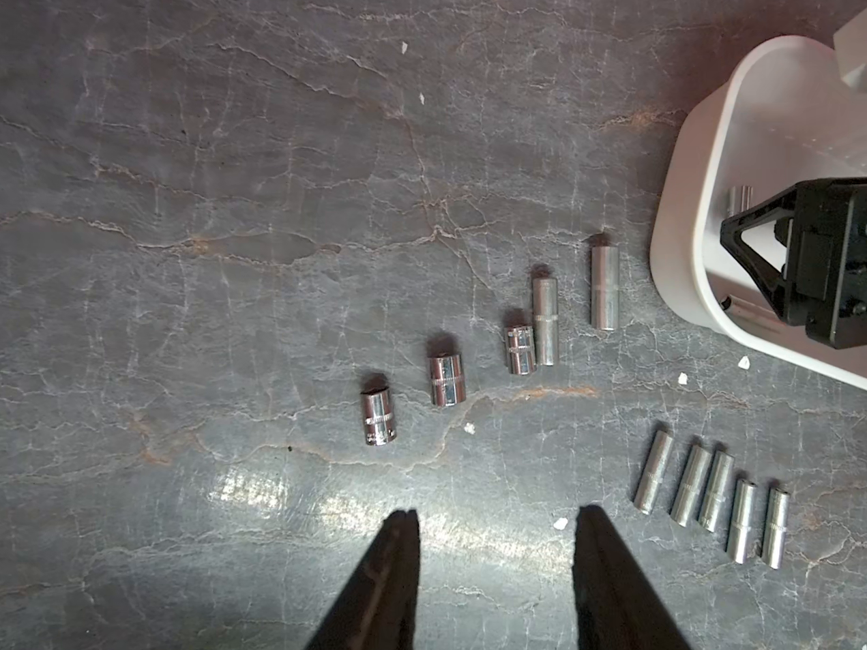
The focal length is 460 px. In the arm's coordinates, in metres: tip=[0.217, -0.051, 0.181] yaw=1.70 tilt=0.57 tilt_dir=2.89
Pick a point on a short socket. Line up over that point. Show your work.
Short socket: pixel (443, 365)
Spot straight below the gripper: (423, 381)
Offset right in the picture: about 0.008 m
Offset up in the picture: about 0.010 m
Picture right, in the arm's axes = (cos(yaw), sin(yaw)) = (cos(1.70), sin(1.70)) = (-0.129, 0.992)
Picture up, in the arm's axes = (-sin(yaw), cos(yaw)) = (-0.992, -0.129)
Move = offset right * picture right + offset up * picture up = 0.008 * (-0.129, 0.992) + 0.010 * (-0.992, -0.129) = (-0.011, 0.007) m
Target = tip + move = (0.217, -0.051) + (-0.011, 0.007) = (0.206, -0.044) m
Distance to move = sqrt((-0.011)^2 + 0.007^2) = 0.013 m
Lined up to begin with (within 0.02 m)? 0.013 < 0.02, so yes
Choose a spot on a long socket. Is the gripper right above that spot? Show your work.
Long socket: pixel (698, 462)
Spot straight below the gripper: (423, 381)
Offset right in the picture: about 0.174 m
Offset up in the picture: about -0.054 m
Picture right, in the arm's axes = (cos(yaw), sin(yaw)) = (cos(1.70), sin(1.70)) = (-0.129, 0.992)
Picture up, in the arm's axes = (-sin(yaw), cos(yaw)) = (-0.992, -0.129)
Move = offset right * picture right + offset up * picture up = 0.174 * (-0.129, 0.992) + (-0.054) * (-0.992, -0.129) = (0.031, 0.180) m
Target = tip + move = (0.217, -0.051) + (0.031, 0.180) = (0.248, 0.129) m
Distance to move = sqrt(0.031^2 + 0.180^2) = 0.183 m
Lined up (within 0.02 m)? 0.183 >= 0.02, so no
